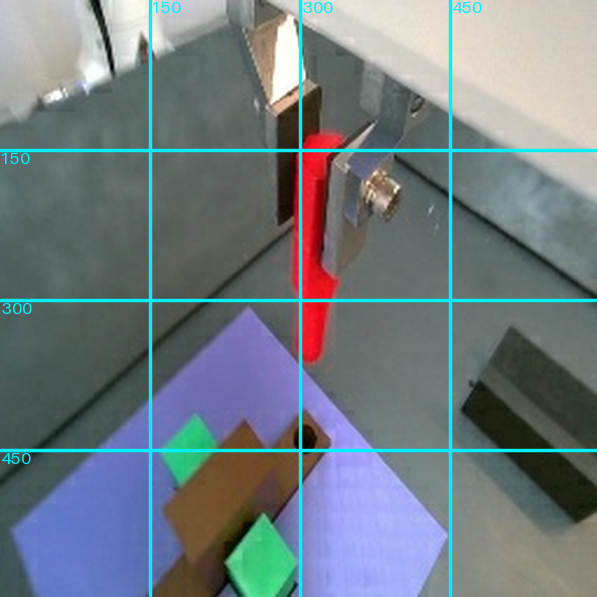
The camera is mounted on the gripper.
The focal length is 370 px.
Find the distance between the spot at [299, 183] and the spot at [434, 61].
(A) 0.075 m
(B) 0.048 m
A
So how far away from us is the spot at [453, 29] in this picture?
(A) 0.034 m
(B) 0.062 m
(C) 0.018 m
B
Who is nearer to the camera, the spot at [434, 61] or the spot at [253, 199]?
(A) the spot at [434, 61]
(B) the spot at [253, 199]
A
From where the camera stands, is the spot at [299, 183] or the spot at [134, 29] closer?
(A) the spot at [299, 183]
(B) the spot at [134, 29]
A
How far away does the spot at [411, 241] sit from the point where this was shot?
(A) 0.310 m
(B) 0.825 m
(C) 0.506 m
C
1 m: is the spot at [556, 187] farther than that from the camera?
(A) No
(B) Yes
A
